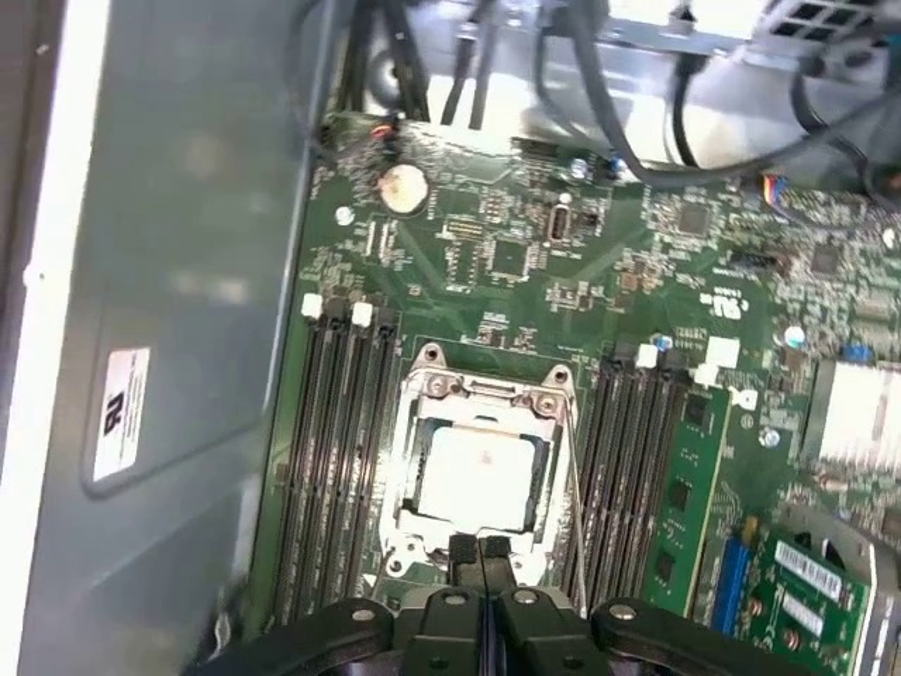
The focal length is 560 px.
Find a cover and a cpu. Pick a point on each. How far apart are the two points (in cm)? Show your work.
Cover: pixel (484, 397), depth ≈ 23.4 cm
Cpu: pixel (480, 471), depth ≈ 23.2 cm
Offset across the image ≈ 3.0 cm
Depth offset = 23.4 - 23.2 = 0.2 cm
Total distance = √(offset across the image² + depth offset²) = √(3.0² + 0.2²) = 3.0 cm
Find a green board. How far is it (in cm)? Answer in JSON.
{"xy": [563, 268], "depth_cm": 23.7}
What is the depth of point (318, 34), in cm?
22.3
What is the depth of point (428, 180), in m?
0.24
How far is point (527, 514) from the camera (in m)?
0.24
